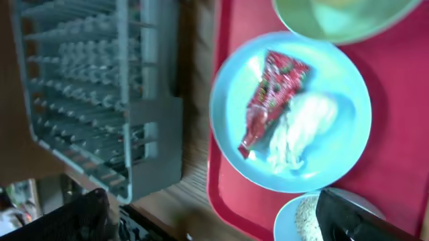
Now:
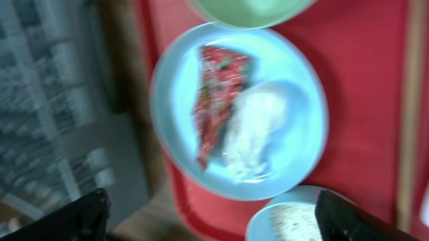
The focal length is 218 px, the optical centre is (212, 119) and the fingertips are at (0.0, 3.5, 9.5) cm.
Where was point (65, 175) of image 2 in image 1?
[125, 137]
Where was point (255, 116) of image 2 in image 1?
[306, 116]
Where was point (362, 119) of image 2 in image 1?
[404, 138]
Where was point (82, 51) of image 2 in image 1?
[161, 39]
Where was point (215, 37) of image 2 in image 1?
[283, 45]
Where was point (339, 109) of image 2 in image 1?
[384, 127]
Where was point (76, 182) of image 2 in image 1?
[131, 145]
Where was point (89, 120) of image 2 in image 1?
[152, 96]
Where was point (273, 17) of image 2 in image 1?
[339, 36]
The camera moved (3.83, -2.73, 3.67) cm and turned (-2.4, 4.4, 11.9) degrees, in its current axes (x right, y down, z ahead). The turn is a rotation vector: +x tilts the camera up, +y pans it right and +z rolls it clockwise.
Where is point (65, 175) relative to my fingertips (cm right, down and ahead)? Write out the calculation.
Same point in image 1: (125, 137)
Lens distortion: small
With the camera's turn undone = (125, 137) rotated by (2.4, -4.4, -11.9) degrees = (110, 148)
Disparity in x = 110 − 65 = 45 px
Pixels from centre = 110 − 212 = -102 px
Depth = (focal length × move right − pixels from centre × move ahead) ÷ disparity = (218 × 3.83 − (-102) × 3.67) ÷ 45 = (834.94 − (-374.34)) ÷ 45 = 1209.28 ÷ 45 = 26.9 cm
Right of the camera ≈ -18.4 cm
Down from the camera ≈ 7.0 cm
Offset = (right, down, depth) − fingertips = (-18.4, 7.0, 26.9) − (0.0, 3.5, 9.5) = (-18.4, 3.5, 17.4) cm
Between the fingers? no
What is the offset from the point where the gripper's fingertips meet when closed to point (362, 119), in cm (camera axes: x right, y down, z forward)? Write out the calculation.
Same point in image 1: (404, 138)
Lens distortion: small
With the camera's turn undone = (404, 138) rotated by (2.4, -4.4, -11.9) degrees = (375, 92)
Disparity in y = 92 − 119 = -27 px
Pixels from centre = 92 − 119 = -27 px
Depth = (focal length × move down − pixels from centre × move ahead) ÷ disparity = (218 × (-2.73) − (-27) × 3.67) ÷ (-27) = (-595.14 − (-99.09)) ÷ (-27) = -496.05 ÷ (-27) = 18.4 cm
Right of the camera ≈ 12.9 cm
Down from the camera ≈ 0.0 cm
Offset = (right, down, depth) − fingertips = (12.9, 0.0, 18.4) − (0.0, 3.5, 9.5) = (12.9, -3.5, 8.9) cm
Between the fingers? no
